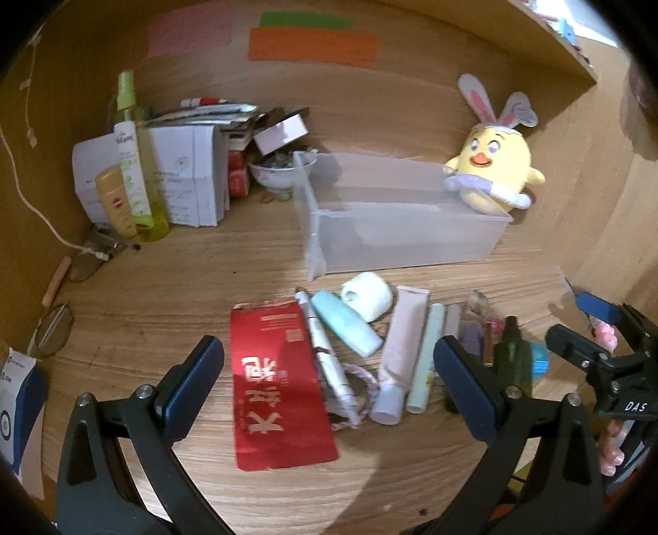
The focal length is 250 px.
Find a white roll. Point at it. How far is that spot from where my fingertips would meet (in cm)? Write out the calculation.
Where the fingertips would meet: at (328, 331), depth ≈ 13.1 cm
White roll: at (367, 294), depth ≈ 19.8 cm
Ahead = object depth - fingertip depth = 19.8 - 13.1 = 6.7 cm
Right of the fingertips ≈ 3.1 cm
Down from the fingertips ≈ -1.2 cm
Distance = √(ahead² + right² + down²) = √(6.7² + 3.1² + (-1.2)²) = 7.5 cm
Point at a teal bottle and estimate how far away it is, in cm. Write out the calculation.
Position in the image: (345, 323)
Edges: (334, 333), (357, 311)
Size in the image = √((357 - 334)² + (333 - 311)²) = 32 px
Physical size ≈ 2.6 cm
Depth = focal length · physical size / size in the image = 250 · 2.6 / 32 = 20.3 cm
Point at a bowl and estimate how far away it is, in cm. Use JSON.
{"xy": [279, 173], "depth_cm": 32.8}
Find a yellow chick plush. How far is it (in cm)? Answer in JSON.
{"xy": [493, 164], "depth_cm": 33.6}
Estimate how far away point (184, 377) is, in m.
0.07
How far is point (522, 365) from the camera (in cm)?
14.6
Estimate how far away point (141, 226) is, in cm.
25.3
